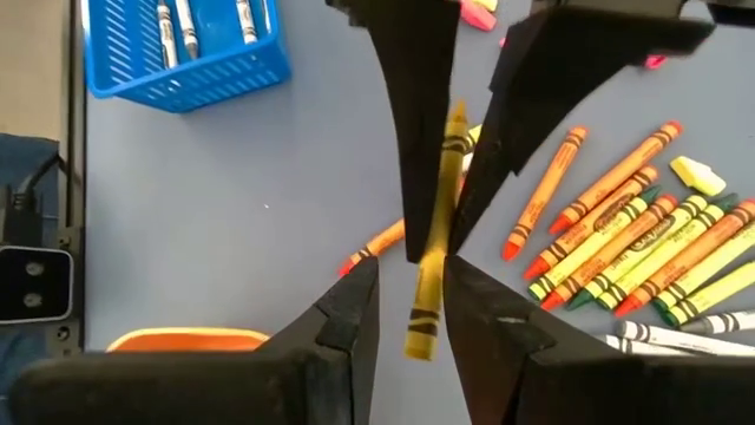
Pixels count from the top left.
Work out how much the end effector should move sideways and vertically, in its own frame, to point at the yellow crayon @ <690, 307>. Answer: It's 14.7 centimetres right and 5.7 centimetres down.
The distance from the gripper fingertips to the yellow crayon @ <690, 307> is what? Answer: Close to 17.1 centimetres.
